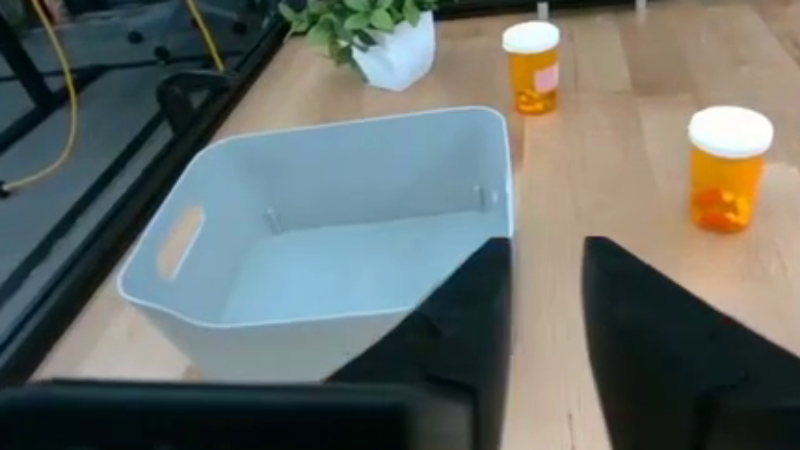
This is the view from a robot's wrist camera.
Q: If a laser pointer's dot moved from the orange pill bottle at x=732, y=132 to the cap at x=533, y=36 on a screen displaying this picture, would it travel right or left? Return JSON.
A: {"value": "left"}
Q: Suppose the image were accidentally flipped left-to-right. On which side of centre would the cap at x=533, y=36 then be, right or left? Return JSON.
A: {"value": "left"}
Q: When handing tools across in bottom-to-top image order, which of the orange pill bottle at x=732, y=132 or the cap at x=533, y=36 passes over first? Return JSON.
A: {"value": "the orange pill bottle"}
